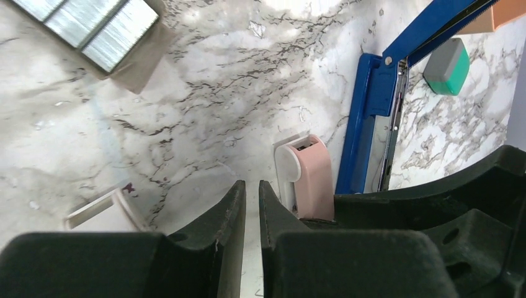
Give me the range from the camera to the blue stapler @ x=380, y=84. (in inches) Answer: 8.2 in
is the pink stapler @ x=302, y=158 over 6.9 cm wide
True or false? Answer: False
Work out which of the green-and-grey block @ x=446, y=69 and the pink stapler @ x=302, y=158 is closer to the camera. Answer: The pink stapler
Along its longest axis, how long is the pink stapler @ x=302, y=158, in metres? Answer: 0.055 m
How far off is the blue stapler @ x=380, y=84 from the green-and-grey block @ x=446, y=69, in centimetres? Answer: 10.3 cm
